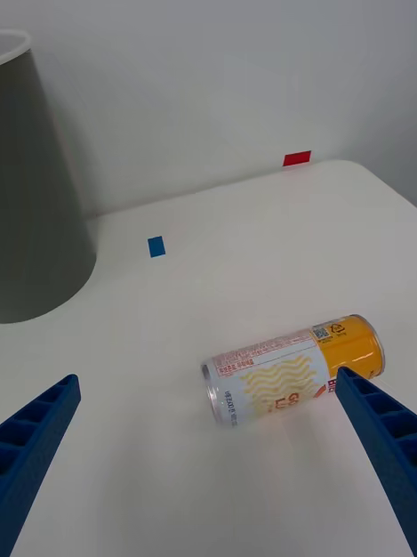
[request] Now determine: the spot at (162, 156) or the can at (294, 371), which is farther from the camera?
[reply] The spot at (162, 156)
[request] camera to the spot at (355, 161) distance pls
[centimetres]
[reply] 57.3 centimetres
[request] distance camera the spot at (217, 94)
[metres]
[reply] 0.443 metres
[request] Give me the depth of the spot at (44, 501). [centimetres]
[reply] 24.6 centimetres
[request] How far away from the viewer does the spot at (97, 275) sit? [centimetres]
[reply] 41.2 centimetres
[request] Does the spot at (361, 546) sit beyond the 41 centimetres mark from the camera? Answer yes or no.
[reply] No
